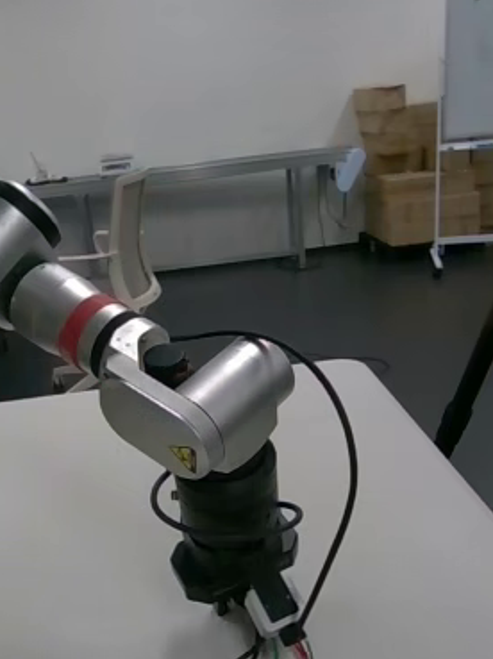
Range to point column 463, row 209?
Maybe 464.3 centimeters.
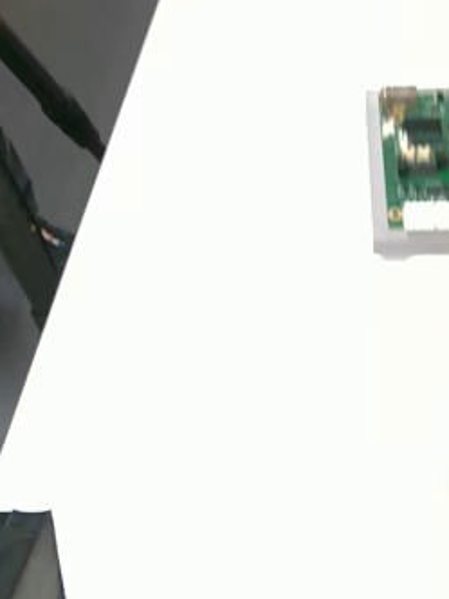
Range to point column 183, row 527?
Maybe 49.9 centimeters.
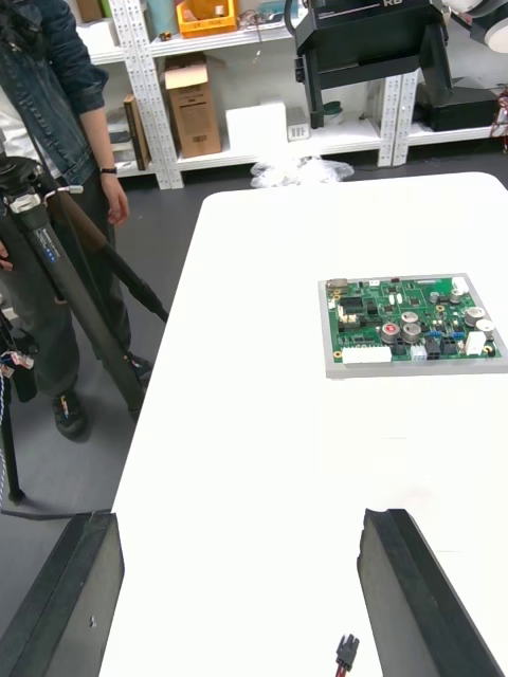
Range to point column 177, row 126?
Maybe 256.0 centimeters.
